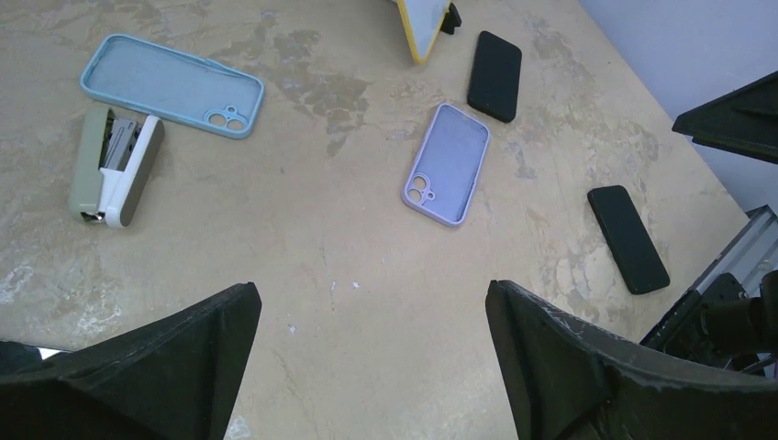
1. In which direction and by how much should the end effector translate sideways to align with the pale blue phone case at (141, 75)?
Left 0.238 m.
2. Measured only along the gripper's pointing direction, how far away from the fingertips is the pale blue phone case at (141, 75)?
0.281 m.
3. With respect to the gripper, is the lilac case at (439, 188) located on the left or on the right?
Right.
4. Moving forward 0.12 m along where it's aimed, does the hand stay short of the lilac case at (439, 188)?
Yes.
